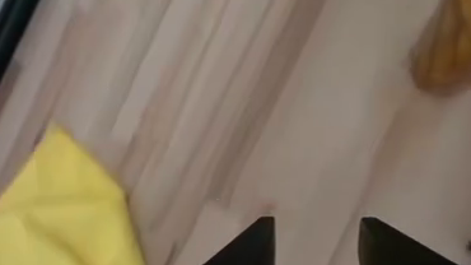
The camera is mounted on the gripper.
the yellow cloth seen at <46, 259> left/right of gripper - left
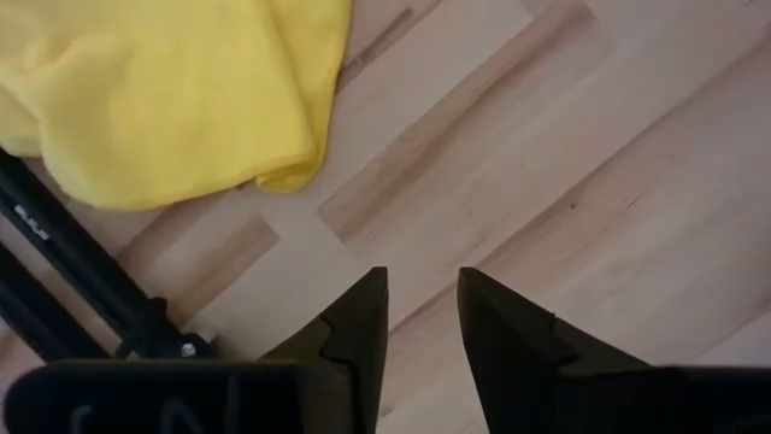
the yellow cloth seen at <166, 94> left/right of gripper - left
